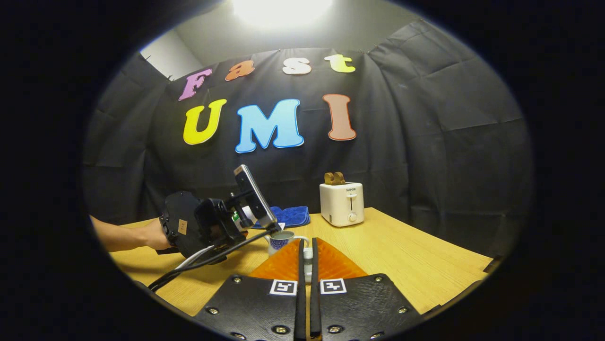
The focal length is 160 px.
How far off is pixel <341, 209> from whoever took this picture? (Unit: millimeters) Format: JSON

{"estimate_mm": 491}

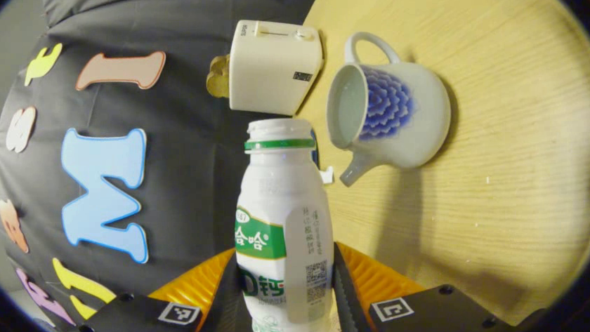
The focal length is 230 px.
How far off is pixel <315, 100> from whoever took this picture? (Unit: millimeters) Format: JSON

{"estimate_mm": 428}

